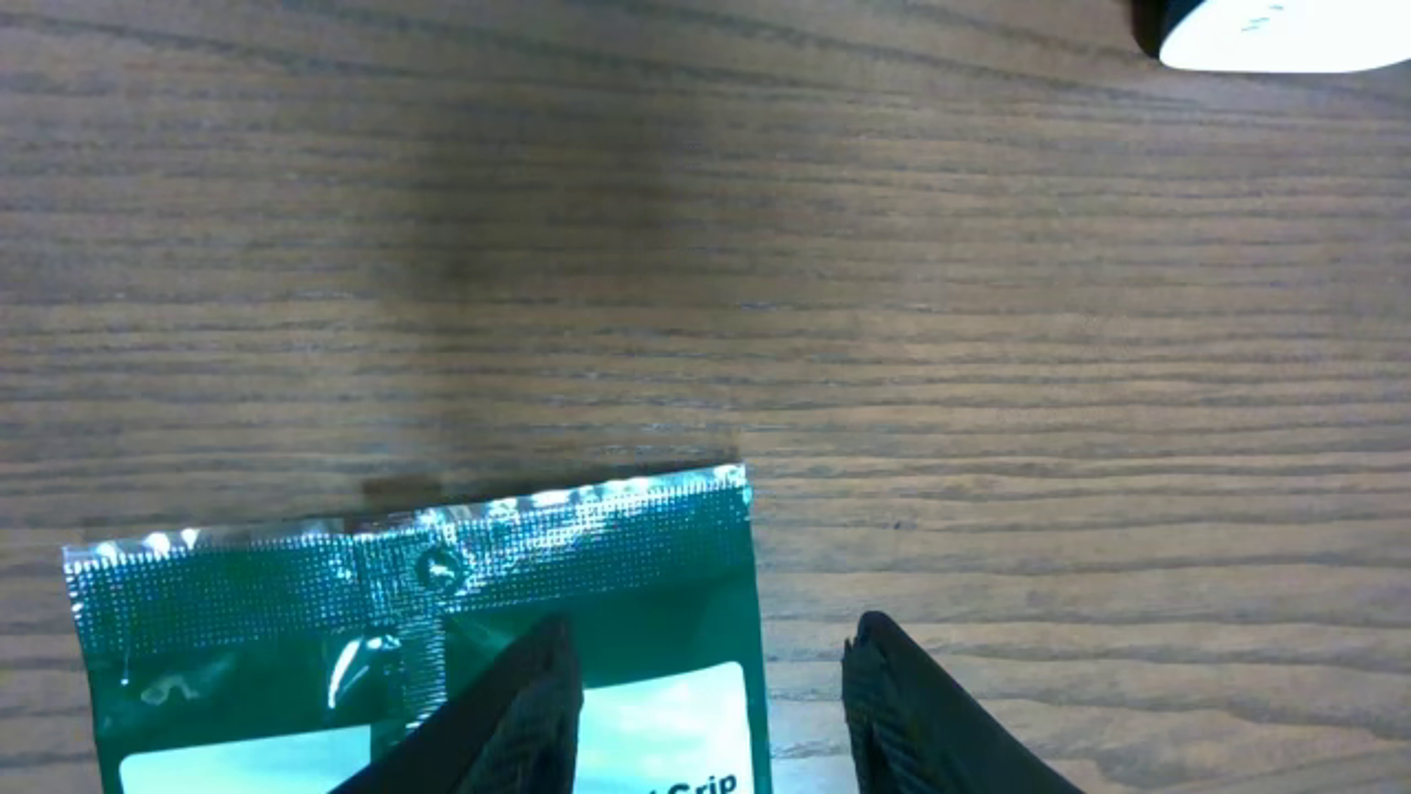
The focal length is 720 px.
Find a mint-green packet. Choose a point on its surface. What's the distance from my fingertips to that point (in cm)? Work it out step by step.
Where the fingertips would meet: pixel (703, 651), depth ≈ 9.5 cm
Mint-green packet: pixel (281, 638), depth ≈ 14.8 cm
Forward = object depth − fingertip depth = 14.8 − 9.5 = 5.3 cm
Right of the fingertips ≈ -8.8 cm
Down from the fingertips ≈ 1.6 cm
Distance = √(forward² + right² + down²) = √(5.3² + (-8.8)² + 1.6²) = 10.4 cm
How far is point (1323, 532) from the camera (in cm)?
20.8
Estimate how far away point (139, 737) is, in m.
0.14
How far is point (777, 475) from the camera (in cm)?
17.6
